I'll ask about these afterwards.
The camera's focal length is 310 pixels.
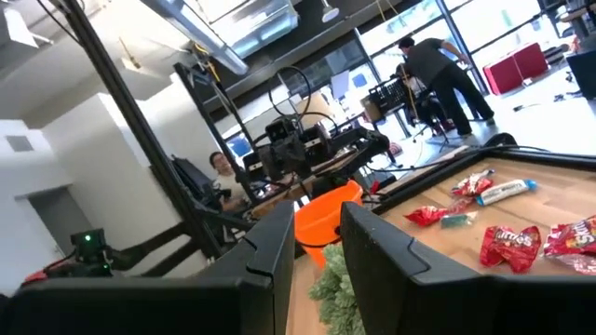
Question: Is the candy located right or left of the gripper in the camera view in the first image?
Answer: Right

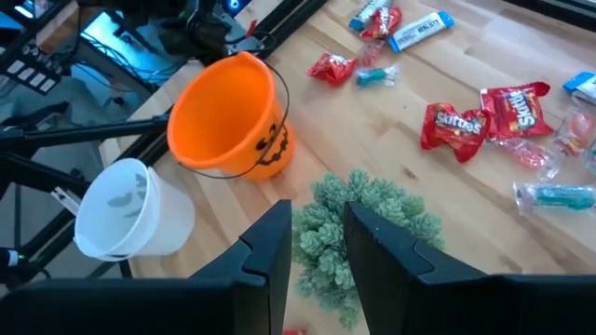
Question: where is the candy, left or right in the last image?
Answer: Right

